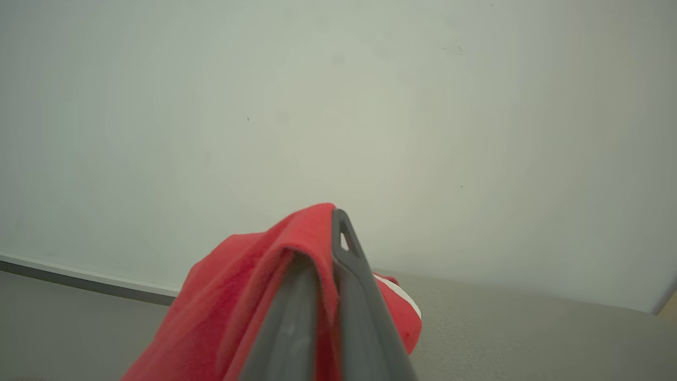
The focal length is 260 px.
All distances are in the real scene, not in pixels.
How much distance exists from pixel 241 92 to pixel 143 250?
0.539 metres

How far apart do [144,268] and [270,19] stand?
2.475 ft

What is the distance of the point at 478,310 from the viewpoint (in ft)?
1.705

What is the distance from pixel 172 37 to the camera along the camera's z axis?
22.19 inches

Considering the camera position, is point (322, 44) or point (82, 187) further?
point (82, 187)

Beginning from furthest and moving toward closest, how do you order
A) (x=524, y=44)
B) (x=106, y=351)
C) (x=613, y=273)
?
(x=613, y=273) > (x=106, y=351) > (x=524, y=44)

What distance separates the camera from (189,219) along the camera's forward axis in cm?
70.3

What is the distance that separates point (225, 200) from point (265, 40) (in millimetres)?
391

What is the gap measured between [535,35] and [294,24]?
0.518 m

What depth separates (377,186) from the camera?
0.657 meters

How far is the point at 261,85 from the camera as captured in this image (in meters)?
0.591

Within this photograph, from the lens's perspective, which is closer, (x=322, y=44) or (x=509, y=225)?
(x=322, y=44)

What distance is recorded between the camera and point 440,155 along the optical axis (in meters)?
0.627

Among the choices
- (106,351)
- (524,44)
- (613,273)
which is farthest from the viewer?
(613,273)

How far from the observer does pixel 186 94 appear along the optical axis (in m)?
0.603

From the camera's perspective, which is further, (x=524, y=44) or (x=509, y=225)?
(x=509, y=225)

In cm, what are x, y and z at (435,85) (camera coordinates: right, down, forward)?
(22.1, -27.3, 57.7)

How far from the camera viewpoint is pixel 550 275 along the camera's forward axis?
0.721 metres

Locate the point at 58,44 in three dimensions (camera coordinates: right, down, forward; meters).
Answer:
(-0.659, -0.387, 0.574)

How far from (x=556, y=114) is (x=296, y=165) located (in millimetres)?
627

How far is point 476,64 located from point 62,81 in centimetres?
97.8

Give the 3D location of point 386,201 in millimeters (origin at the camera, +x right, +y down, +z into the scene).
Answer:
(128, -16, 669)

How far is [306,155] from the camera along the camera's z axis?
25.12 inches
